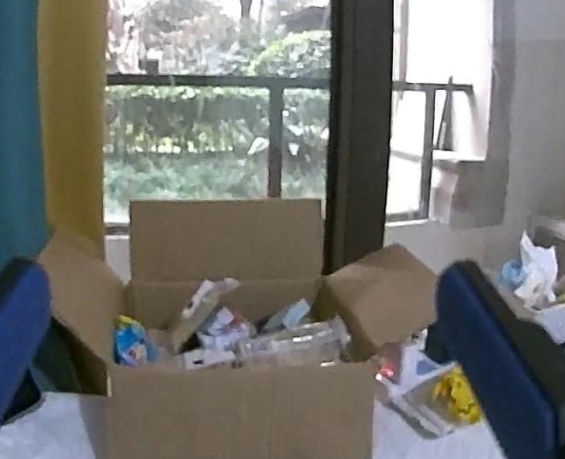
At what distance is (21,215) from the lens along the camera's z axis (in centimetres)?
53.6

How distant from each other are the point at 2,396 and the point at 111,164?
62.9 centimetres

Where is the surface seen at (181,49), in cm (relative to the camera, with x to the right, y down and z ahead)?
(-13.4, -23.8, 67.4)

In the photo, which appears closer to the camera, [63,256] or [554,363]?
[554,363]

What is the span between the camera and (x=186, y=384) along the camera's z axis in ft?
1.59

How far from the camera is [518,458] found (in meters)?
0.08

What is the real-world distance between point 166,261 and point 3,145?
0.907 feet

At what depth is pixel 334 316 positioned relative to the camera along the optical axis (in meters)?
0.69

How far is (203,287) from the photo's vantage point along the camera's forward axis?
0.59 meters

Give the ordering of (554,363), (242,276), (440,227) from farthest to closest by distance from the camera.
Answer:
1. (440,227)
2. (242,276)
3. (554,363)

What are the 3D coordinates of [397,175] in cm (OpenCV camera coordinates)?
(18.2, -8.1, 82.8)

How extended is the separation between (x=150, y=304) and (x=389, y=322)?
318 mm

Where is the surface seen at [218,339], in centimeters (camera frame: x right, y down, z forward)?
(-7.3, 13.0, 62.0)

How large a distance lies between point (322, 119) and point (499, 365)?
27.44 inches

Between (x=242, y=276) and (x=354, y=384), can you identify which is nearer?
(x=354, y=384)

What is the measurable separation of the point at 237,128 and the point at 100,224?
0.23 meters

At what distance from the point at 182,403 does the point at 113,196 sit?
1.106ft

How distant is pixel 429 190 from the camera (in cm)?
86.2

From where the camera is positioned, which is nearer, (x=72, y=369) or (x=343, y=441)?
(x=343, y=441)

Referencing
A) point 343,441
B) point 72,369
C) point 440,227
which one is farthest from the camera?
point 440,227

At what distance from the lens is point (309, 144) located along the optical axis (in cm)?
77.0

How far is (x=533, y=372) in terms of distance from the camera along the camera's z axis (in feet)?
0.27

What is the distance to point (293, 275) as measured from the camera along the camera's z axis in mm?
738
